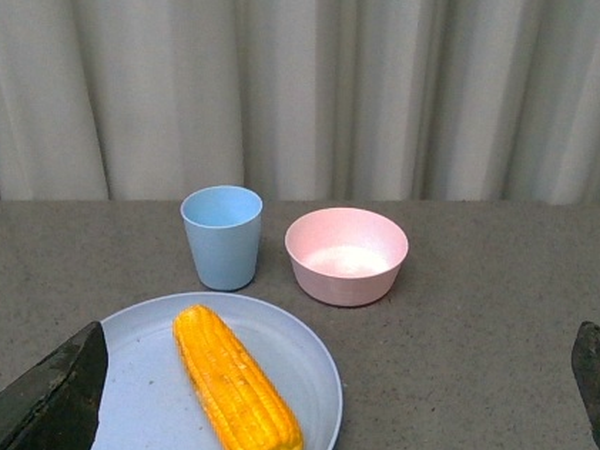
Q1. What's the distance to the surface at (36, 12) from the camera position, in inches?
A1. about 22.6 inches

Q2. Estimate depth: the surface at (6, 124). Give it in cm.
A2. about 66.4 centimeters

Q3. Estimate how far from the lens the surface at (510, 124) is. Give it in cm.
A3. about 69.0 centimeters

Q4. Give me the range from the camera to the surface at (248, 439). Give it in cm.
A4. about 36.3 centimeters

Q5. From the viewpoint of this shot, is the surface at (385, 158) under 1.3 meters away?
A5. yes

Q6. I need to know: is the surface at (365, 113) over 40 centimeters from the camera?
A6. yes

